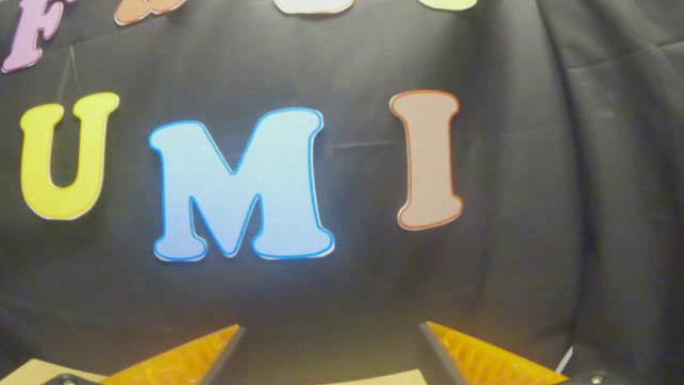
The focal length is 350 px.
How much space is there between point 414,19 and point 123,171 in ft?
2.60

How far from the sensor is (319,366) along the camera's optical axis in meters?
0.66

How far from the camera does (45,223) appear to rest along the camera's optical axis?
58.1cm

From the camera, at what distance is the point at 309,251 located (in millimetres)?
663

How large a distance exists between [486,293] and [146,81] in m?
0.96

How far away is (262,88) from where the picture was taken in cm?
68.5

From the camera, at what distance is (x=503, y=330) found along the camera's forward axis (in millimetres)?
725

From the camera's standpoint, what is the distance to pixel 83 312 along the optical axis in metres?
0.59

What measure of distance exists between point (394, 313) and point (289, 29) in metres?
0.76

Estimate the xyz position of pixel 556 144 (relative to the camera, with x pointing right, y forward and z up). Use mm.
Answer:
(546, 735, 130)

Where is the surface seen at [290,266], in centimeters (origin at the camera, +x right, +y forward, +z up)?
(-10.0, 65.8, -16.7)

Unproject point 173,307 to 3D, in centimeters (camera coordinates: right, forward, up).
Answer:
(-35.2, 62.3, -28.2)

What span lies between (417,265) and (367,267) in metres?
0.11

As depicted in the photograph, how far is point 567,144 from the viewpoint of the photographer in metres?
0.73

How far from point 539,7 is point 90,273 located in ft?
4.68

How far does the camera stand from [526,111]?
731mm

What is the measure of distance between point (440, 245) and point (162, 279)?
1.956ft

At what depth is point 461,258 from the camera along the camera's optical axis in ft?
2.33
